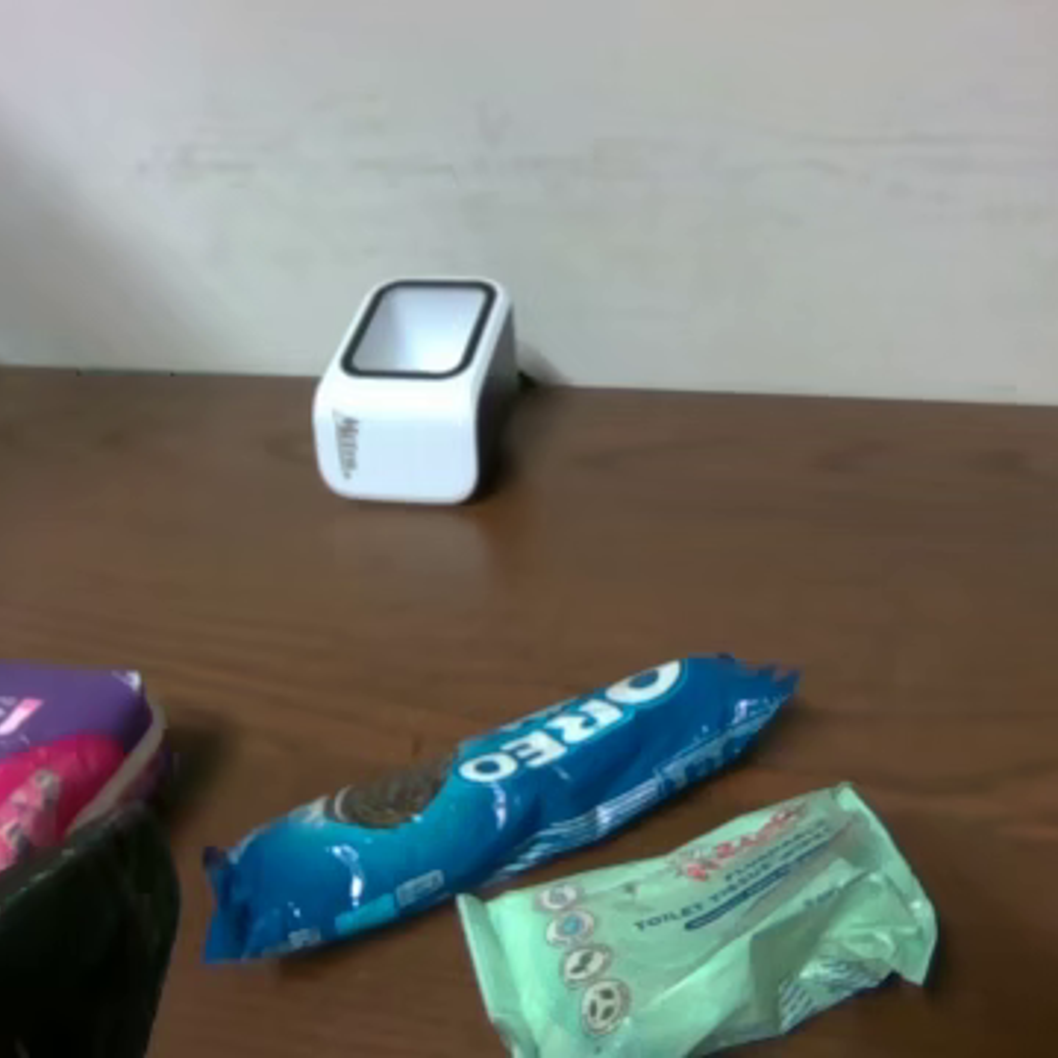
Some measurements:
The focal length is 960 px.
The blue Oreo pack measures 41 mm across.
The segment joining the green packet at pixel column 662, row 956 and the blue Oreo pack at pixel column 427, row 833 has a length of 79 mm.
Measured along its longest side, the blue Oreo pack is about 190 mm.
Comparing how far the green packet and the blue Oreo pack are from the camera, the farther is the blue Oreo pack.
